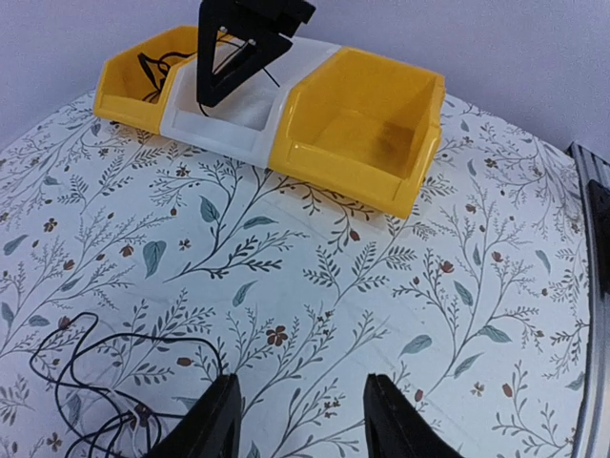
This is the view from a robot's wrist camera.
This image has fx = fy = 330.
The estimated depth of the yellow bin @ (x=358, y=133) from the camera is 34.7 cm.
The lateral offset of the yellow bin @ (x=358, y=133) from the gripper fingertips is 6.1 cm right.
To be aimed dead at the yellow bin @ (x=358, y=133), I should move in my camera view up.
